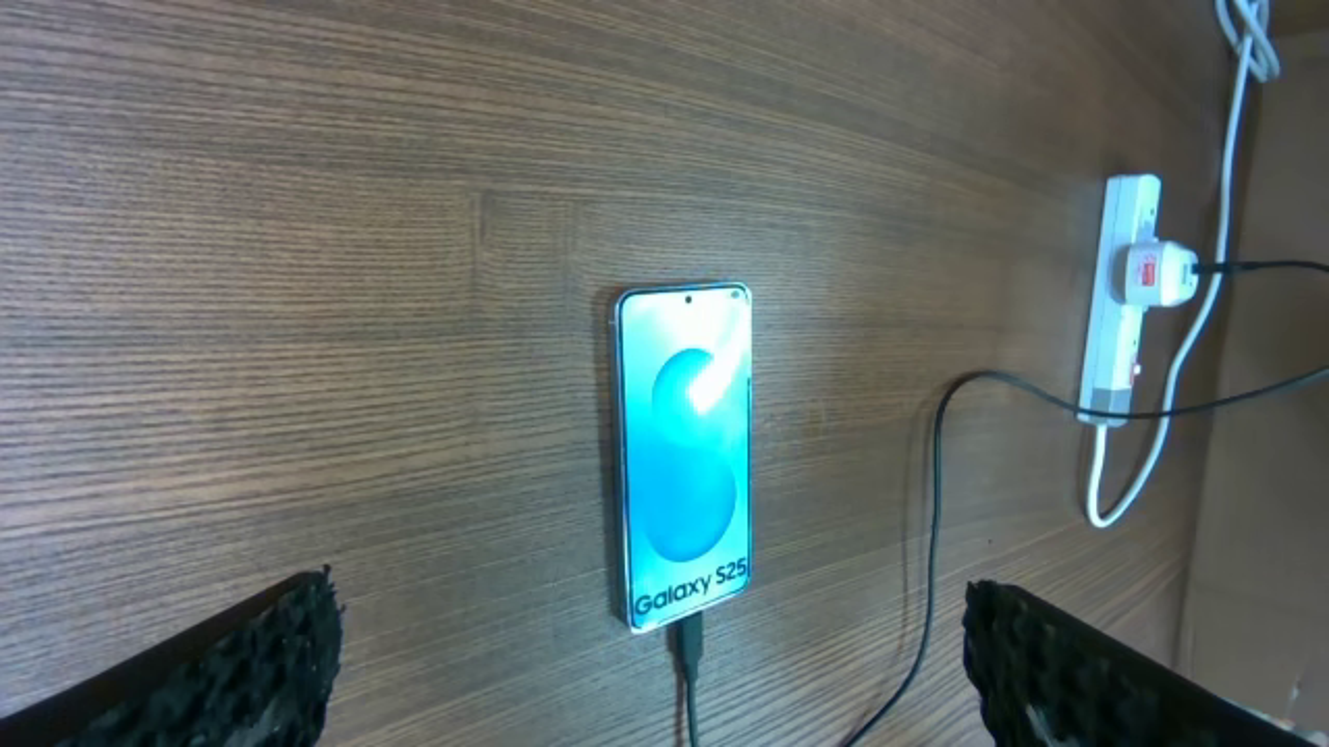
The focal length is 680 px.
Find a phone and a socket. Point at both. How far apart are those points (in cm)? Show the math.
Phone: at (680, 324), depth ≈ 27.6 cm
Socket: at (1109, 372), depth ≈ 54.9 cm
Offset across the image ≈ 36.0 cm
Depth offset = 54.9 − 27.6 = 27.3 cm
Distance = √(offset across the image² + depth offset²) = √(36.0² + 27.3²) = 45.2 cm
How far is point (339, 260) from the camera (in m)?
0.20
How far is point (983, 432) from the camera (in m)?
0.46
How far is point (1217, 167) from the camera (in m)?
0.70
